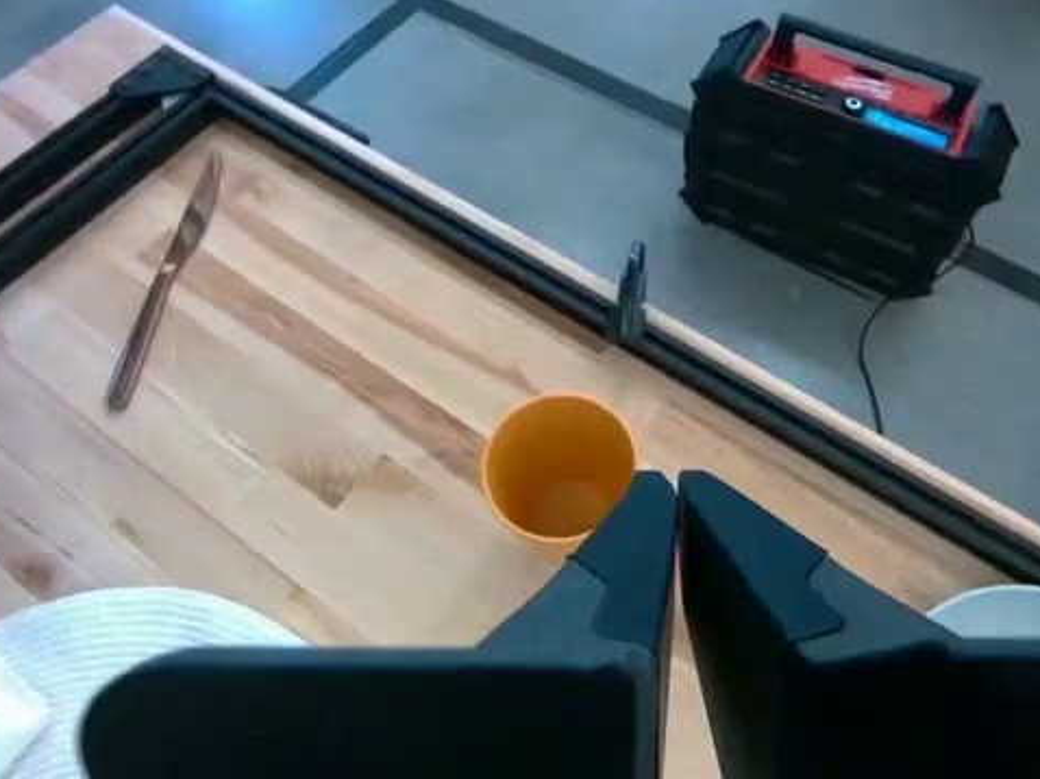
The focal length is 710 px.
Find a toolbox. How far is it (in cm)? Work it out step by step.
Location: (845, 146)
Edge pixels: (693, 108), (984, 205)
Span in the image = √((984 - 693)² + (205 - 108)²) = 307 px
Physical span ≈ 52.1 cm
Distance from the camera = focal length × physical span / span in the image = 710 × 52.1 / 307 = 120.5 cm
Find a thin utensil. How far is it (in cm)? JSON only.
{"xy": [188, 236], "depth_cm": 54.1}
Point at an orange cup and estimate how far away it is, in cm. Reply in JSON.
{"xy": [560, 453], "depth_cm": 40.3}
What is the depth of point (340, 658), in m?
0.035
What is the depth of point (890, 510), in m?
0.449
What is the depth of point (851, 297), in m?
1.445
